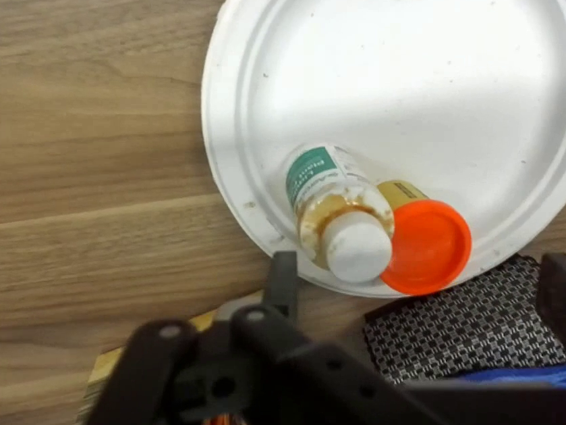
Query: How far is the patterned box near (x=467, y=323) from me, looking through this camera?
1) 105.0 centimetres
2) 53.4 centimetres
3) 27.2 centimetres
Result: 3
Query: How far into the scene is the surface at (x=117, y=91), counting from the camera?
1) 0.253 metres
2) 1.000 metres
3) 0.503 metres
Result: 1
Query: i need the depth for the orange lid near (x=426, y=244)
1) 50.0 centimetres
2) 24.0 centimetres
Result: 2
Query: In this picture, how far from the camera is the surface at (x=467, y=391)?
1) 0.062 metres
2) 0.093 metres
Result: 2
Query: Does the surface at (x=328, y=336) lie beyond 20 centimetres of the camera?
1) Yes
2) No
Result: 1
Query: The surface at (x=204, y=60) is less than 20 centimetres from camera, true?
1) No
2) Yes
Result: 1
